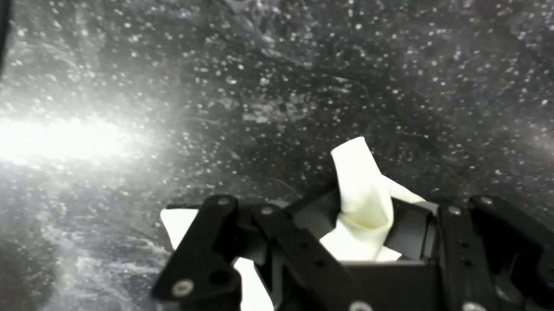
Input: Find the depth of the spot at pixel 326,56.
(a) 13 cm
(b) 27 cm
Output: (a) 13 cm
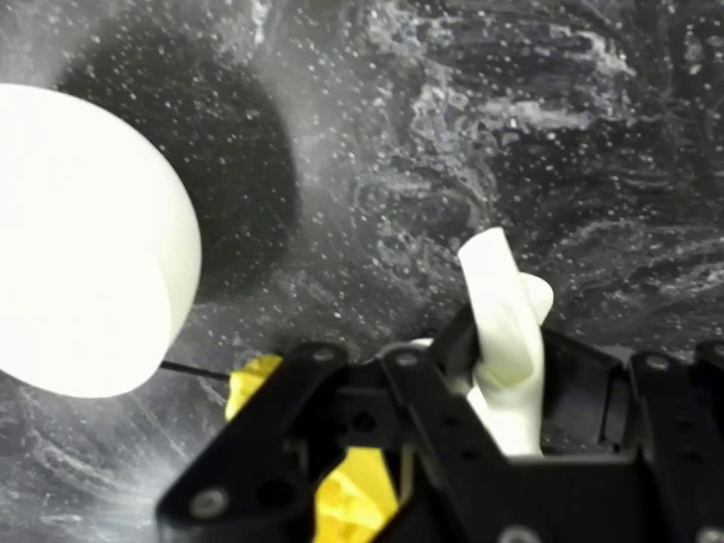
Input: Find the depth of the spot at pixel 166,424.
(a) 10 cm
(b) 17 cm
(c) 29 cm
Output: (c) 29 cm
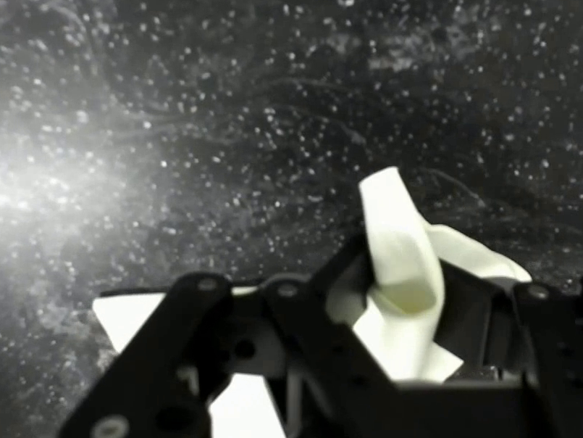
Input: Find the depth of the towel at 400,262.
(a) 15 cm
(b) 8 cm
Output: (a) 15 cm
